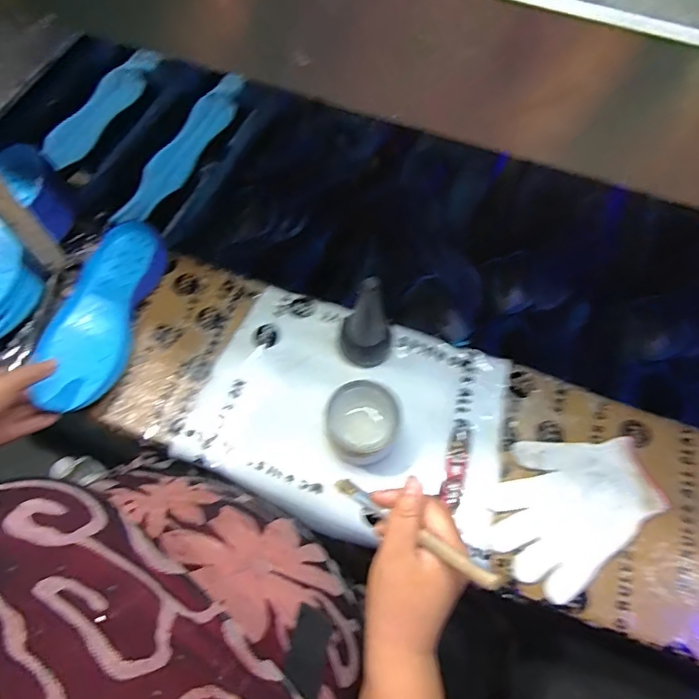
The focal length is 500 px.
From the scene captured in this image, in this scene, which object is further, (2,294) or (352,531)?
(2,294)

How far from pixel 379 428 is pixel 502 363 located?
185 millimetres

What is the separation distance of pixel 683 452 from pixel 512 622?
30.4cm

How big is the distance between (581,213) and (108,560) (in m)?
0.719

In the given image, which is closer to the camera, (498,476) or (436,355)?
(498,476)

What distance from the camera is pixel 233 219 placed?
0.711 metres

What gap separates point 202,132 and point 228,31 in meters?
0.503

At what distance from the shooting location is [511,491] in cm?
55.3

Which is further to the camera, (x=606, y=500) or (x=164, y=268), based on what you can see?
(x=164, y=268)

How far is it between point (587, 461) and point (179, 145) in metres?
0.777

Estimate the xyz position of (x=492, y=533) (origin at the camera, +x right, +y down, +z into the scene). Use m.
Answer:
(0.153, 0.197, 0.532)

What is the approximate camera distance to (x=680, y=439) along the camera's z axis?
590mm

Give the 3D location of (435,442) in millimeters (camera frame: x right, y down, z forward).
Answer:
(99, 108, 573)

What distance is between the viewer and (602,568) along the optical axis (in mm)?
520

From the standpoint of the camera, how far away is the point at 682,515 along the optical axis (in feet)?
1.798

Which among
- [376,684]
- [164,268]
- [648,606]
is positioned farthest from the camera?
[164,268]

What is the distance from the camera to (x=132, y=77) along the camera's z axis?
2.958 feet

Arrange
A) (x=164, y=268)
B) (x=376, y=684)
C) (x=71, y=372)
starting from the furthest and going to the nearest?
(x=164, y=268) → (x=71, y=372) → (x=376, y=684)

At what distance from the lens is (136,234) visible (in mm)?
655

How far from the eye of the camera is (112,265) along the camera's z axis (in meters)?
0.639

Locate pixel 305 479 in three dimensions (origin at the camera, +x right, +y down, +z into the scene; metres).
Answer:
(-0.048, 0.144, 0.548)

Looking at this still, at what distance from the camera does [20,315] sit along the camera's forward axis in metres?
0.613

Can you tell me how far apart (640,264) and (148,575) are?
0.760 m
